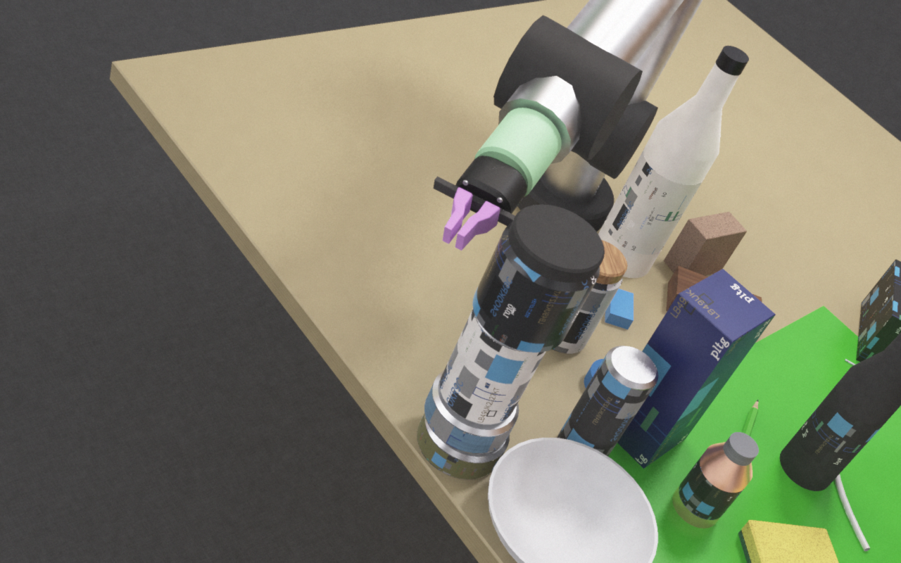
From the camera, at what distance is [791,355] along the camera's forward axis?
1.364 meters

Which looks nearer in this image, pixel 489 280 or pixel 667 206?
pixel 489 280

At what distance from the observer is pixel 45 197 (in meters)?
2.038

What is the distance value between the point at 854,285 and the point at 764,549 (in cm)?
53.9

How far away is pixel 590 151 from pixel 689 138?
222mm

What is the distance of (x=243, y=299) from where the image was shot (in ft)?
6.600

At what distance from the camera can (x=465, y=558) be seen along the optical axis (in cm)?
176.9

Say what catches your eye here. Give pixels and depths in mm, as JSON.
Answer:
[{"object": "bottle", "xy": [716, 481], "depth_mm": 1081}, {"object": "can", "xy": [611, 399], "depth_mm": 1061}]

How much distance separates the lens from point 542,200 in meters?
1.372

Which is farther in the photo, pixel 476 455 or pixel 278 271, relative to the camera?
pixel 278 271

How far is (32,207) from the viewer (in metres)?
2.011

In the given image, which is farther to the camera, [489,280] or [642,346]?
[642,346]

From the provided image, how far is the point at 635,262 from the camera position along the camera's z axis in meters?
1.358

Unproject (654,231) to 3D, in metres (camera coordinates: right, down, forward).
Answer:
(0.236, -0.058, 1.324)

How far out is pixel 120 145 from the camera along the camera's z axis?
2.198 metres

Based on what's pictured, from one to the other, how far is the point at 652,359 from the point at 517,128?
267 mm

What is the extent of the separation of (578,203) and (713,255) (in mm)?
177

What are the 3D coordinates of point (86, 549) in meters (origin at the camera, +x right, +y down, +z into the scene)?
(-0.505, 0.373, 1.585)
